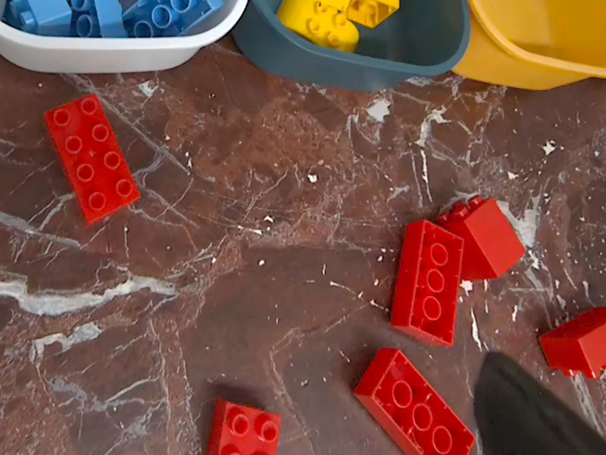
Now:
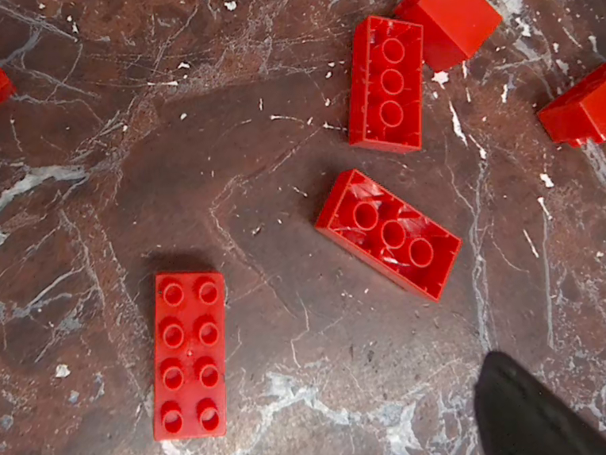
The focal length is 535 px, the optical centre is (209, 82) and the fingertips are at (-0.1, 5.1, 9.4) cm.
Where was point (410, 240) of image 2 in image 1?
[434, 426]
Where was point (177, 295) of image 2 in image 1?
[243, 426]
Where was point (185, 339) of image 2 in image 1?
out of view
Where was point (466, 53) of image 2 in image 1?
[495, 272]
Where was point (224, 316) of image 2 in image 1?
out of view
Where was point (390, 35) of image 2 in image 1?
[437, 240]
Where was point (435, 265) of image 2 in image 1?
out of view
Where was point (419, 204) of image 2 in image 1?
[443, 394]
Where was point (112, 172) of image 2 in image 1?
[196, 297]
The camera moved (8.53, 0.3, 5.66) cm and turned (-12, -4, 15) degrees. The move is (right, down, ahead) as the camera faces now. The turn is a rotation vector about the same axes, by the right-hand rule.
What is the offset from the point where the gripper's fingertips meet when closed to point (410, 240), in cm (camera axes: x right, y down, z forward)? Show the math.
Same point in image 1: (434, 426)
Lens distortion: small
With the camera's turn undone = (434, 426) rotated by (12, 4, -15) degrees = (520, 227)
Shift in x = 520 - 410 = 110 px
Pixels from centre = 520 - 209 = 311 px
Depth = (focal length * move right - pixels from centre * move ahead) / shift = (535 * 8.53 - 311 * 5.66) / 110 = (4563.55 - 1760.26) / 110 = 2803.29 / 110 = 25.5 cm
Right of the camera ≈ 9.6 cm
Down from the camera ≈ 7.1 cm
From the fingertips = (right, down, depth) - fingertips = (9.6, 7.1, 25.5) - (-0.1, 5.1, 9.4) = (9.7, 2.0, 16.1) cm
Between the fingers? no
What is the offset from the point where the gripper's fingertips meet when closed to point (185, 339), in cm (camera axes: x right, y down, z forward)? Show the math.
Same point in image 1: out of view, so can't triangulate
Depth by eye ≈ 23.6 cm
Right of the camera ≈ -1.1 cm
Down from the camera ≈ 10.6 cm
From the fingertips = (right, down, depth) - fingertips = (-1.1, 10.6, 23.6) - (-0.1, 5.1, 9.4) = (-1.0, 5.5, 14.2) cm
Between the fingers? no
